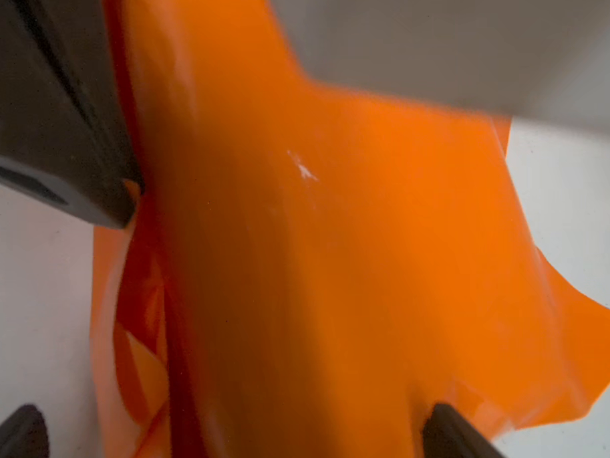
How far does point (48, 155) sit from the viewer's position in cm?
7.9

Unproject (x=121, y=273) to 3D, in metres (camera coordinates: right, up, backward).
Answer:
(-0.052, -0.011, -0.122)

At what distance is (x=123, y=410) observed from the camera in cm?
12.2

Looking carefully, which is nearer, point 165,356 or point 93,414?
point 165,356

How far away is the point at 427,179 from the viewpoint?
18.8cm

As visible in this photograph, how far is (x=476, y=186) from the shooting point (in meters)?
0.21

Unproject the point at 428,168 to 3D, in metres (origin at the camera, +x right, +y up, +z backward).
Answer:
(0.048, 0.024, -0.190)

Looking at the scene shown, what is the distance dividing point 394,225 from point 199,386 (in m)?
0.09

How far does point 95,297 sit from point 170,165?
54mm

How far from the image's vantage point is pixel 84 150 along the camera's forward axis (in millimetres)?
90

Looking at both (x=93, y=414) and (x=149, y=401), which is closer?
(x=149, y=401)

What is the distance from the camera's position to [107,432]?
131mm

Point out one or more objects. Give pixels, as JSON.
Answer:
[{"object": "paper", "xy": [308, 268]}]

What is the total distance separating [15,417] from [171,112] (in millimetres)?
80

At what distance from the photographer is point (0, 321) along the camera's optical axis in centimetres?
13.3

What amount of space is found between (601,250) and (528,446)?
0.19 metres

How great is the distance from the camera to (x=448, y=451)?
97 mm
